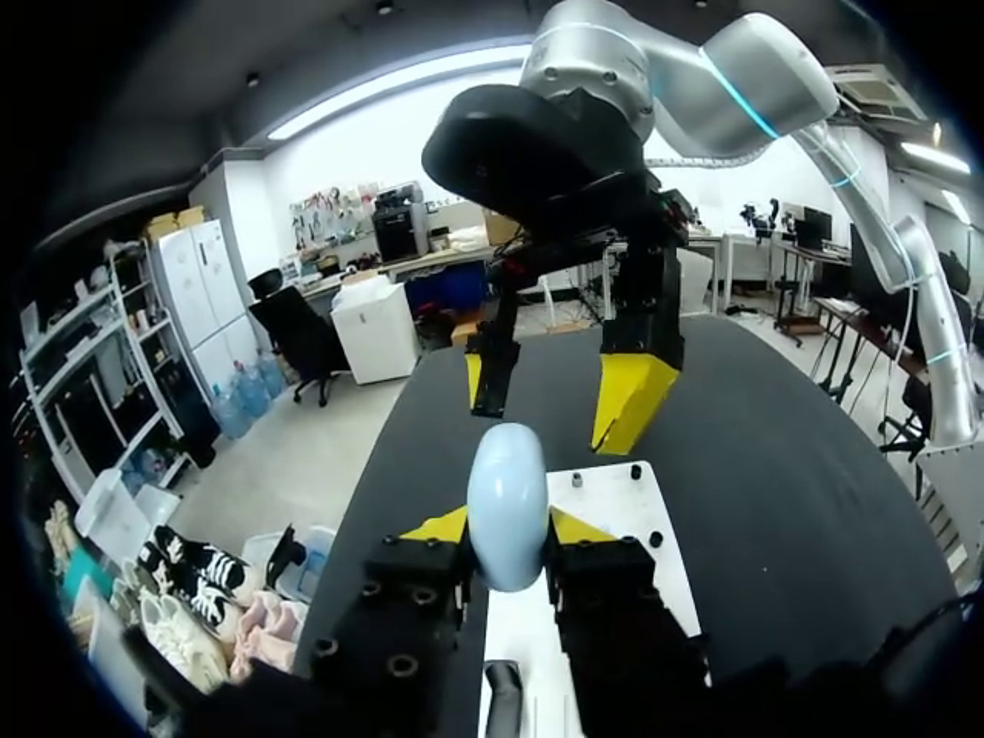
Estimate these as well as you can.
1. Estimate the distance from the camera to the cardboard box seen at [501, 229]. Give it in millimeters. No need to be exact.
about 2136mm
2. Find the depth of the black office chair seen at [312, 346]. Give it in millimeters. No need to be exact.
about 2057mm
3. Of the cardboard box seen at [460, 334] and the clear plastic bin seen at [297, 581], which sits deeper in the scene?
the cardboard box
